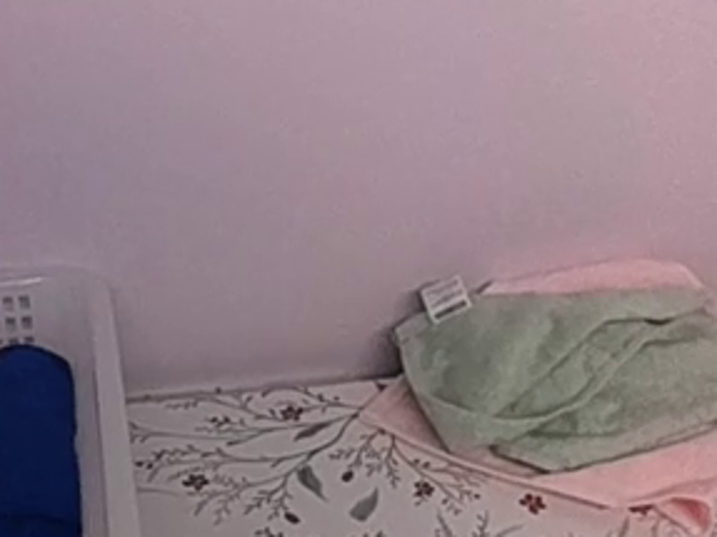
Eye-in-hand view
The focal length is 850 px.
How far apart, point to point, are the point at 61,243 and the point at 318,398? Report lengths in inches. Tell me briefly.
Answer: About 8.2 inches apart.
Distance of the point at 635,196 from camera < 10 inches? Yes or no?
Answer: no
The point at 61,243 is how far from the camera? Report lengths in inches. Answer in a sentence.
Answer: It's 20.7 inches away.
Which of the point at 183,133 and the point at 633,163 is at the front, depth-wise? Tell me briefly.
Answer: the point at 183,133
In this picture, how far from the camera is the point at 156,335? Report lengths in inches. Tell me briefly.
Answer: Roughly 22.7 inches from the viewpoint.
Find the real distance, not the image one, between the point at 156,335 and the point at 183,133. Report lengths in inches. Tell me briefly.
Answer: Close to 5.8 inches.
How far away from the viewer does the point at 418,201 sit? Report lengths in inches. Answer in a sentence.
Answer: The camera is 23.0 inches from the point at 418,201.
